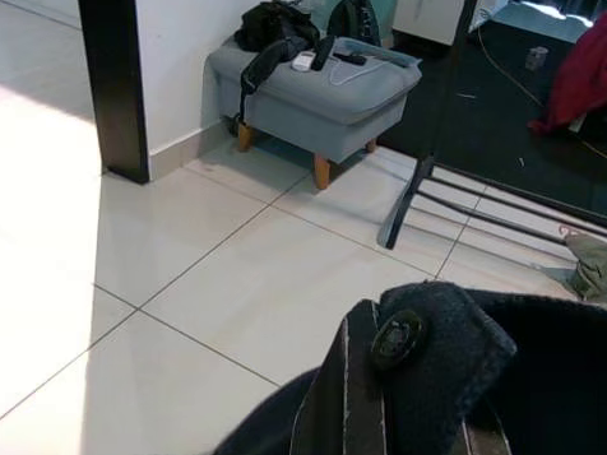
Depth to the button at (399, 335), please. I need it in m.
0.073 m
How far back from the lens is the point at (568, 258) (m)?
1.499 m
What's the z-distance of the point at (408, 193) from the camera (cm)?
148.5 cm
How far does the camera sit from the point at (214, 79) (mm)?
1612 mm
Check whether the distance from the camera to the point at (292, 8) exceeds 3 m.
no
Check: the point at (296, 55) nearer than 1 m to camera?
no
